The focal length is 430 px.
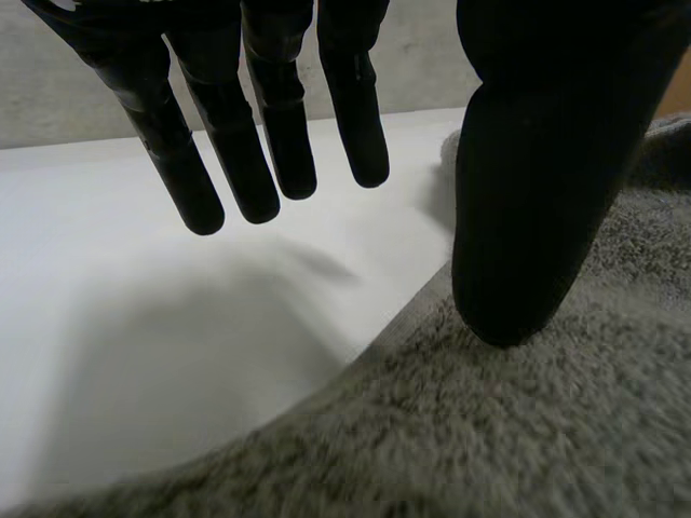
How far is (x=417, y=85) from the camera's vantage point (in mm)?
770

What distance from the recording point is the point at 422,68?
76.3 cm

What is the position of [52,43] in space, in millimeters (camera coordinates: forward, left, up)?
(488, 342, 255)

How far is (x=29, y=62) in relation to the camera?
48.4 centimetres

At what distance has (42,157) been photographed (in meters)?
0.461

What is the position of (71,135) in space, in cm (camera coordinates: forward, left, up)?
(53.0, 34.7, 16.1)

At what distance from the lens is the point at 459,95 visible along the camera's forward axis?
2.719 feet

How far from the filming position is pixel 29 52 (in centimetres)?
48.0

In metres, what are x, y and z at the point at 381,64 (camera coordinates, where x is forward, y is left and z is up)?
(0.717, -0.060, 0.337)

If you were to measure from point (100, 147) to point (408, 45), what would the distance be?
0.518 m

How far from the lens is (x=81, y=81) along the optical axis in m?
0.515

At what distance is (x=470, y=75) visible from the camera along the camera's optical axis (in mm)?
823

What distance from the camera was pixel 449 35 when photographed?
0.765m
